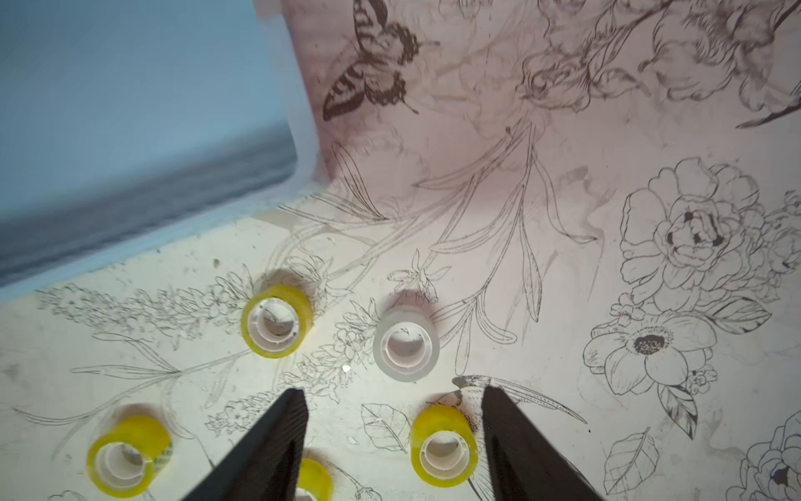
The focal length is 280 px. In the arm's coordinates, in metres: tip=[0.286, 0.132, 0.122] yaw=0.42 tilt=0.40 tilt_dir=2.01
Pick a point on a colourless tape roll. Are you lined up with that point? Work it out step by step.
Colourless tape roll: at (407, 341)
Spot straight below the gripper: (396, 313)
Error right in the picture ~ 0.008 m
Error up in the picture ~ -0.024 m
Picture right, in the arm's axes = (cos(yaw), sin(yaw)) = (cos(0.42), sin(0.42)) = (0.913, 0.408)
Picture up, in the arm's axes = (-sin(yaw), cos(yaw)) = (-0.408, 0.913)
Move = error right * picture right + error up * picture up = 0.008 * (0.913, 0.408) + (-0.024) * (-0.408, 0.913) = (0.017, -0.019) m
Target = tip + move = (0.286, 0.132) + (0.017, -0.019) = (0.303, 0.113) m
Distance to move = sqrt(0.017**2 + (-0.019)**2) = 0.025 m
Lined up (within 0.02 m)? 0.025 >= 0.02, so no
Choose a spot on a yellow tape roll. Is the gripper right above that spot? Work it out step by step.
Yellow tape roll: at (129, 454)
Spot straight below the gripper: (396, 313)
Error right in the picture ~ -0.210 m
Error up in the picture ~ -0.113 m
Picture right, in the arm's axes = (cos(yaw), sin(yaw)) = (cos(0.42), sin(0.42)) = (0.913, 0.408)
Picture up, in the arm's axes = (-sin(yaw), cos(yaw)) = (-0.408, 0.913)
Move = error right * picture right + error up * picture up = -0.210 * (0.913, 0.408) + (-0.113) * (-0.408, 0.913) = (-0.146, -0.189) m
Target = tip + move = (0.286, 0.132) + (-0.146, -0.189) = (0.140, -0.057) m
Distance to move = sqrt((-0.146)**2 + (-0.189)**2) = 0.239 m
Lined up (within 0.02 m)? 0.239 >= 0.02, so no
